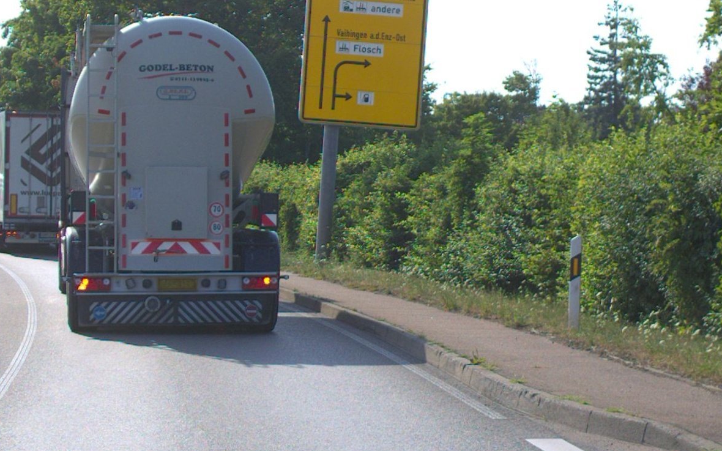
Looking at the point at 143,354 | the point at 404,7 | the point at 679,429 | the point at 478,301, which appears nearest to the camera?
the point at 679,429

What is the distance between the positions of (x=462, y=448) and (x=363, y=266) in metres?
25.8

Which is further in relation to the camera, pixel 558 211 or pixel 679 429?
pixel 558 211

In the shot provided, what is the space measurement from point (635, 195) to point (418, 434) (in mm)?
9738

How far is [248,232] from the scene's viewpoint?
2671 centimetres

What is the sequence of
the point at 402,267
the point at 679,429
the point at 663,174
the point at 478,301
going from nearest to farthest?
the point at 679,429 < the point at 663,174 < the point at 478,301 < the point at 402,267

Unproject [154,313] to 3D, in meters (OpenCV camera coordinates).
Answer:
(-2.39, 1.01, 24.24)

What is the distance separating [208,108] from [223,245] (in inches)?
63.7

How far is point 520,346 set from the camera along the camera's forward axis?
70.8ft

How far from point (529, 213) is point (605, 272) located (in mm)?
5992

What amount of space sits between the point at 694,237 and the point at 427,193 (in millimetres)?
16069

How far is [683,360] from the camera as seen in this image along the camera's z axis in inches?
729

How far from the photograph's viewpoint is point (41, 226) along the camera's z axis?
59300 mm

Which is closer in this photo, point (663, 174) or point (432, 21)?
point (663, 174)

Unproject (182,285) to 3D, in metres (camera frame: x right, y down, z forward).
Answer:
(-2.08, 0.69, 24.33)

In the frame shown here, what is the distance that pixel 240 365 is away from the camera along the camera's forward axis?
20119 mm

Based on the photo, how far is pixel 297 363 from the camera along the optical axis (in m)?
20.8

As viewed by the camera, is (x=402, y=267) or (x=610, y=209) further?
(x=402, y=267)

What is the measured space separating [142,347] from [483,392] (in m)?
6.00

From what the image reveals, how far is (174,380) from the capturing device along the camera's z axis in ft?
60.7

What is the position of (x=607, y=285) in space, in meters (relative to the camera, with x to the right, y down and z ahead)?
(2.89, 0.70, 24.61)

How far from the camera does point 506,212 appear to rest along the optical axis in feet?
108

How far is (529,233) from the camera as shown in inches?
1195
